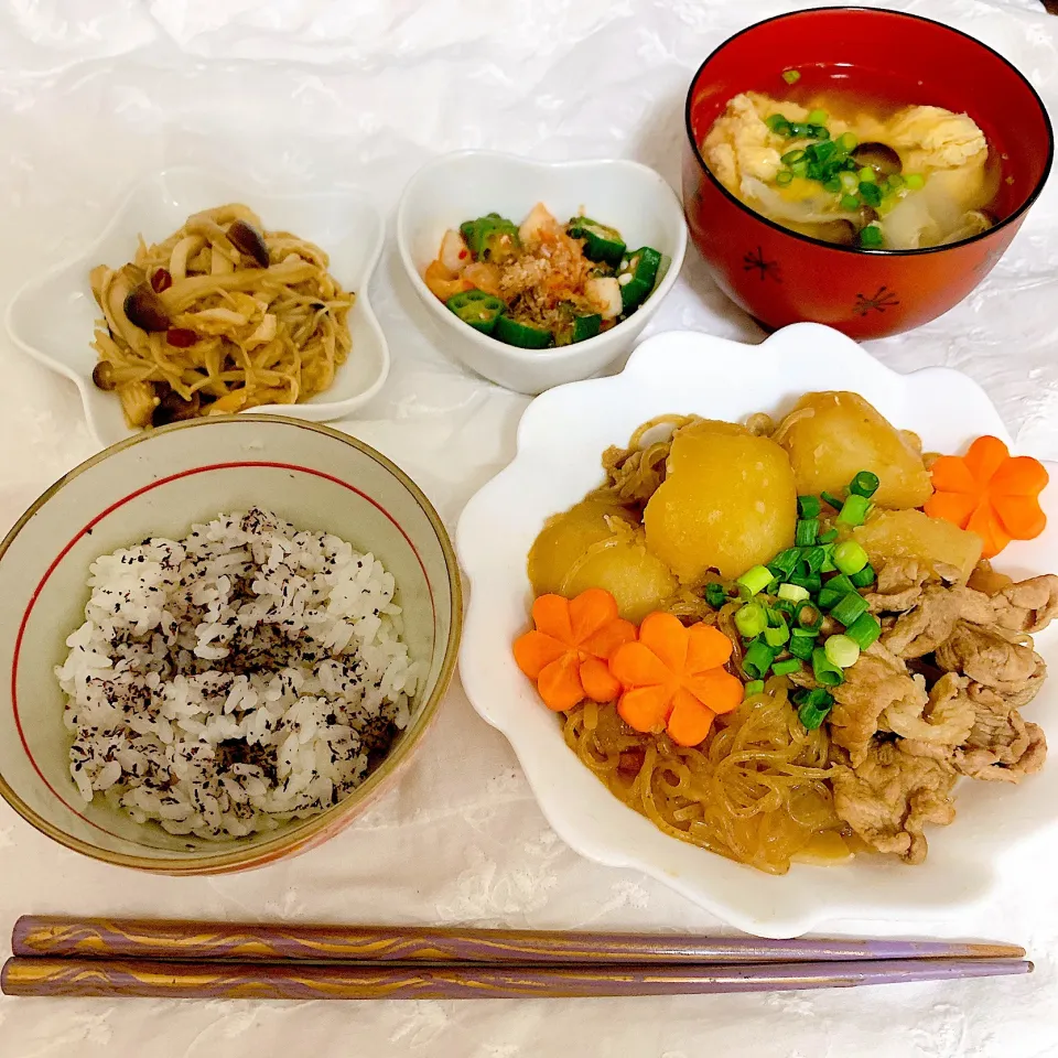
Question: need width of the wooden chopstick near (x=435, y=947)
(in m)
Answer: Roughly 0.007 m

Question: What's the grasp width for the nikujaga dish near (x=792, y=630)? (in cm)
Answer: Roughly 11.9 cm

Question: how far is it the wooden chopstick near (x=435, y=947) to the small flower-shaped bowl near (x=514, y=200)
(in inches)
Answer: Roughly 8.6 in

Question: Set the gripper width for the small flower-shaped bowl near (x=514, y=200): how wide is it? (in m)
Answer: Roughly 0.084 m

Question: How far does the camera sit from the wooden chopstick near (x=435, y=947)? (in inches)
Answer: Roughly 11.7 in

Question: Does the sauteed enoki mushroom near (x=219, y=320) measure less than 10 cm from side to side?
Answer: Yes

